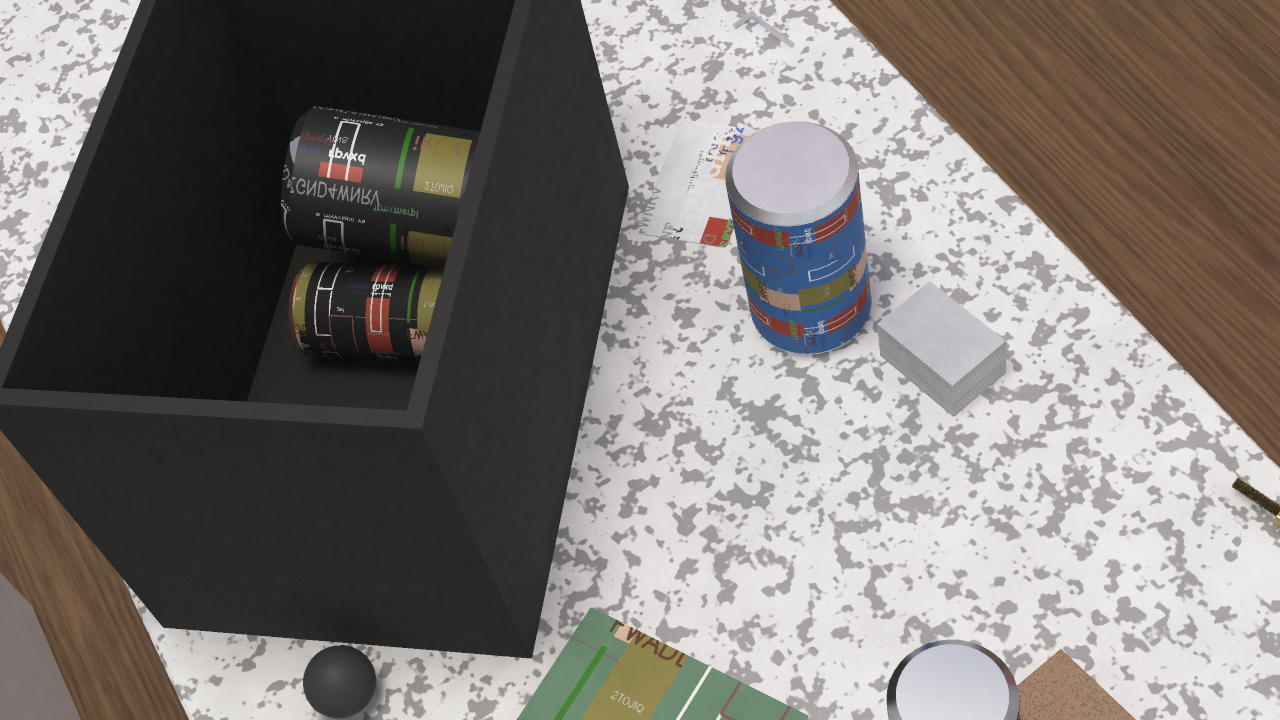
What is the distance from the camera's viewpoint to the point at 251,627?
98.5cm

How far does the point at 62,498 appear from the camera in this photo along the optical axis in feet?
2.923

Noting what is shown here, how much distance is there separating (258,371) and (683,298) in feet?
0.797

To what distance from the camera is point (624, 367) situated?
1.049 m

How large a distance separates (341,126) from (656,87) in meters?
0.232

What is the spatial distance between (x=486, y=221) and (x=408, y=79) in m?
0.232

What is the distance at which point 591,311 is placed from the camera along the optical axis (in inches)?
41.18

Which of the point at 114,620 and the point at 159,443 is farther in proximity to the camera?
the point at 114,620

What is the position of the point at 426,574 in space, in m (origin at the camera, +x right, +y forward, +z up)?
(-0.100, 0.897, -0.100)

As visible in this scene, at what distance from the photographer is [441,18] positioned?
39.76 inches

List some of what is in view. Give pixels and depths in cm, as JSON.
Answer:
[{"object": "hex key", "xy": [764, 25], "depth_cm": 116.9}, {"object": "jar", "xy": [375, 185], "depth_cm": 99.1}]

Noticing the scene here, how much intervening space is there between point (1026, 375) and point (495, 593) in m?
0.307

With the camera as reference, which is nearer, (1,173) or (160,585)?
(160,585)

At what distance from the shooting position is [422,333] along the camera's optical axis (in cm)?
102.9

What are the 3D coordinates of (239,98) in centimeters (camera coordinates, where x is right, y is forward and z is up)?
(-21.8, 104.6, 14.2)

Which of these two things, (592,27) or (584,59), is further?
(592,27)

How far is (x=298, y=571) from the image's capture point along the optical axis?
3.009ft

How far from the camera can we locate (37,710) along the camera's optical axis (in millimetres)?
1612
